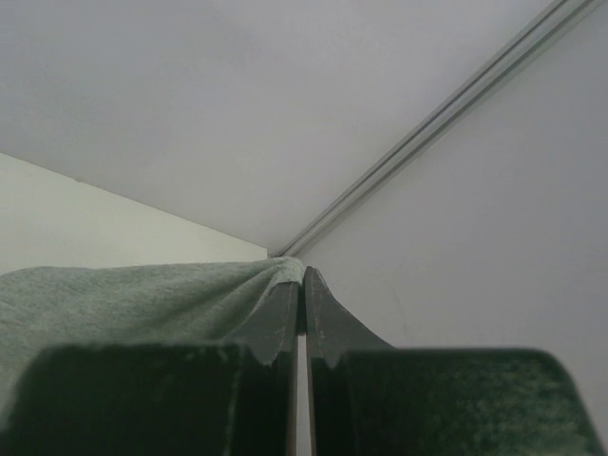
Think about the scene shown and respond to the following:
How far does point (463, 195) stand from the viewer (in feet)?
1.76

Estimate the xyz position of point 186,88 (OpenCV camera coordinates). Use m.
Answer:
(-0.173, -0.208, 0.557)

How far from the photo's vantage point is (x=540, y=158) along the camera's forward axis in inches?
18.11

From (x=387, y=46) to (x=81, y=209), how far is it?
57.2cm

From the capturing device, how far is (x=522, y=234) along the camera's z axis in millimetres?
445

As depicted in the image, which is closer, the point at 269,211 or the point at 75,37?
the point at 75,37

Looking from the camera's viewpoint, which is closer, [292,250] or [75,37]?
[75,37]

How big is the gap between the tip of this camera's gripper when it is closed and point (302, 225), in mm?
671

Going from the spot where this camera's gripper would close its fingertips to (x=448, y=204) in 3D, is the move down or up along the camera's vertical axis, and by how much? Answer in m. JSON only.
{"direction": "up", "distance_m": 0.052}

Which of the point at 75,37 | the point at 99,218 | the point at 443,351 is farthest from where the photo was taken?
the point at 99,218

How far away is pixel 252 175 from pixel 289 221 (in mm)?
154

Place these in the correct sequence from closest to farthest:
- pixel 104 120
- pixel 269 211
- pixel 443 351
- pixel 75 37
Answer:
pixel 443 351, pixel 75 37, pixel 104 120, pixel 269 211

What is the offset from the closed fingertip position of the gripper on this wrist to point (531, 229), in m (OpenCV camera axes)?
(0.276, -0.015, 0.290)

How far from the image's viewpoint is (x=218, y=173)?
68.9 cm

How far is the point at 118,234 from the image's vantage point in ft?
2.19

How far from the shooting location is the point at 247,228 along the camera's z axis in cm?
81.7

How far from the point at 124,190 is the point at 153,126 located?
0.17m

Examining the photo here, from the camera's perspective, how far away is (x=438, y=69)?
0.55m

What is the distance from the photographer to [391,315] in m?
0.57

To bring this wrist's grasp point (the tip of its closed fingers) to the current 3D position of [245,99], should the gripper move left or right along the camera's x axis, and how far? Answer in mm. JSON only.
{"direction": "left", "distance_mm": 86}

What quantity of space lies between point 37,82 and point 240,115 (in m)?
0.29

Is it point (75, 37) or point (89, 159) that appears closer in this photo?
point (75, 37)

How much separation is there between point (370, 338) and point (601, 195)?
444 mm

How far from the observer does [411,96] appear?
58.5cm

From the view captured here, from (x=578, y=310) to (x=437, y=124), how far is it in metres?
0.34

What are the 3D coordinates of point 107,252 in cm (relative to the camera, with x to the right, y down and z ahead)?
(-33.4, 4.2, 63.6)

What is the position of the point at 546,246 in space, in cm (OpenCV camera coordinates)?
(28.0, 2.2, 41.9)
